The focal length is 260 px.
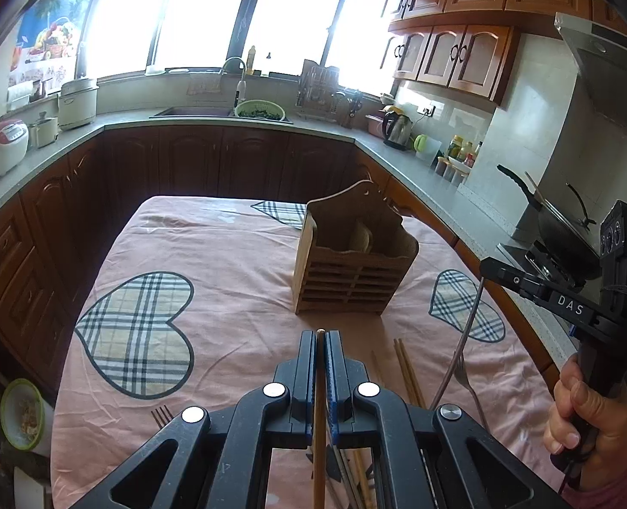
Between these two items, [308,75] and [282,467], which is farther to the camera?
[308,75]

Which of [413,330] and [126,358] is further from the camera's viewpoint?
[413,330]

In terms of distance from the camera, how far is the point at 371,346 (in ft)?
1.150

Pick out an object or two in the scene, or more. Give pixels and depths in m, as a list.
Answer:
- utensil holder (353,259): 0.326 m
- fork (462,375): 0.330 m

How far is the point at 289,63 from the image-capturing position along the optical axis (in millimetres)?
1591

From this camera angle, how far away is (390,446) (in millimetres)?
49

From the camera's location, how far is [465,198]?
3.275 ft

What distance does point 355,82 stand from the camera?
178.5cm

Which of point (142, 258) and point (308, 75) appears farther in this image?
point (308, 75)

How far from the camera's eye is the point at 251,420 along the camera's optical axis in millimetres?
59

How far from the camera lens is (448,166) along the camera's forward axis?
3.740 feet

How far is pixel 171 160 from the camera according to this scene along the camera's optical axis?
3.984ft

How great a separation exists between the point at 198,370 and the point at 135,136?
1372mm

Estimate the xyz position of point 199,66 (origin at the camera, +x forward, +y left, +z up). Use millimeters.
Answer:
(1455, 849, 1418)

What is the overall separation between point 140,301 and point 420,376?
0.412 metres

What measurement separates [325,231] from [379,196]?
0.089 meters

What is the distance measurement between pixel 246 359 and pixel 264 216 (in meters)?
0.347

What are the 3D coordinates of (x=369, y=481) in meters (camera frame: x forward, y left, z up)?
(0.196, -0.058, -0.239)
